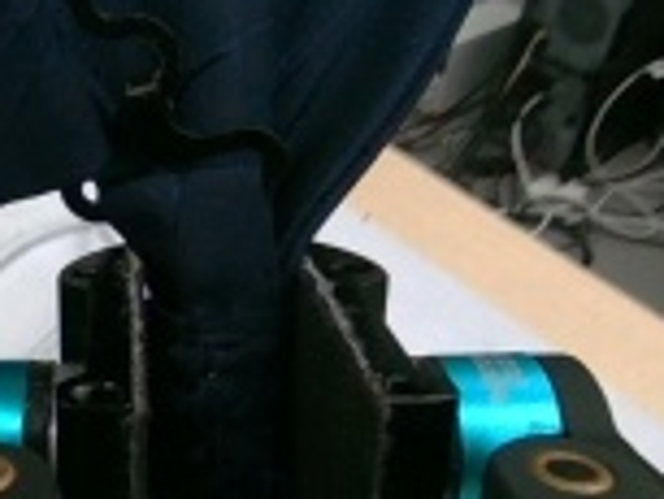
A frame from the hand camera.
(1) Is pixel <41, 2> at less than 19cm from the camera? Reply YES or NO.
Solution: YES
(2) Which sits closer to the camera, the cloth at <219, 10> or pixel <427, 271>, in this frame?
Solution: The cloth at <219, 10> is nearer.
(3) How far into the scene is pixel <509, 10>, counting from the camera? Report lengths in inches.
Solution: 72.8in from the camera.
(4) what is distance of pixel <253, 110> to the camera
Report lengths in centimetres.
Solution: About 10.5cm from the camera.
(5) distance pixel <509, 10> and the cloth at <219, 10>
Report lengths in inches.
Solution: They're about 71.6in apart.
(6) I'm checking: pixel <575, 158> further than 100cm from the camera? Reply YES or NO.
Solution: YES
